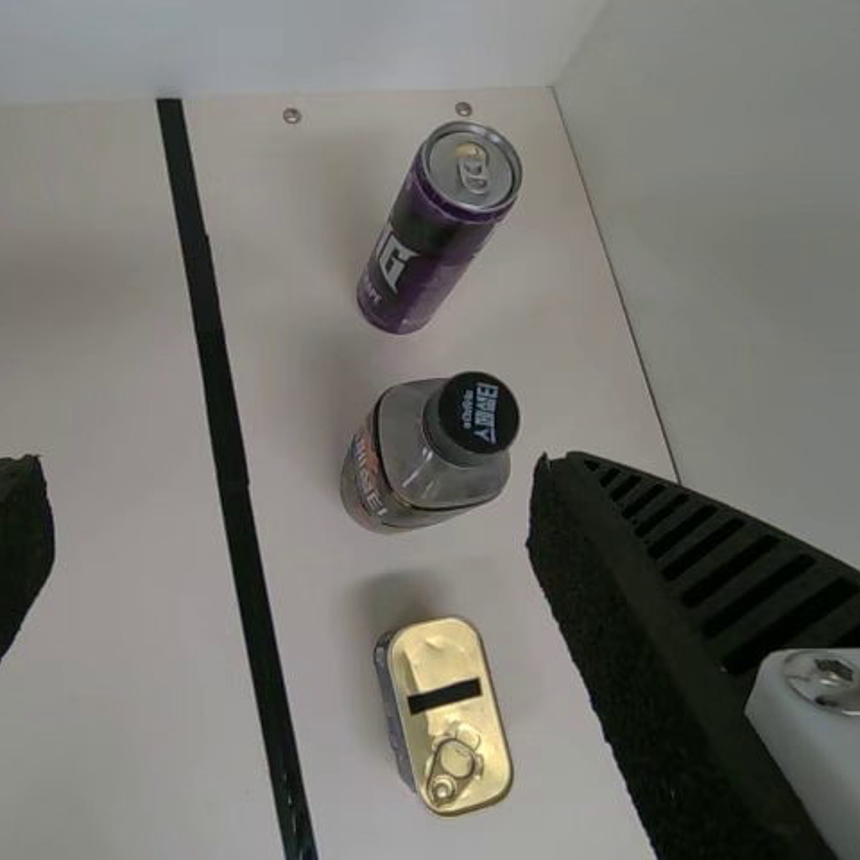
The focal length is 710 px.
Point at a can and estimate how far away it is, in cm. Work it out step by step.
Position in the image: (461, 183)
Opposite edges: (392, 207), (479, 250)
Apparent span = sqrt((479 - 392)^2 + (250 - 207)^2) = 97 px
True span: about 5.3 cm
Depth = focal length * true span / apparent span = 710 * 5.3 / 97 = 38.8 cm
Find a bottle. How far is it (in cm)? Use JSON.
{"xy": [425, 461], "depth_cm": 32.6}
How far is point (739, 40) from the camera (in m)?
0.410
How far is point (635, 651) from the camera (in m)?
0.075
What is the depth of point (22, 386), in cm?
43.5
